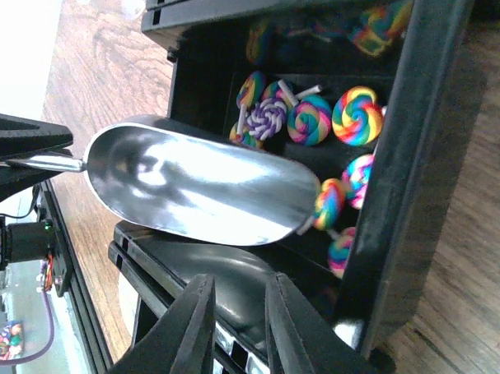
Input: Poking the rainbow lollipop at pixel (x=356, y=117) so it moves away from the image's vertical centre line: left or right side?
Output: left
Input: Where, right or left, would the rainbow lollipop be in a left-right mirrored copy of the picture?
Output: left
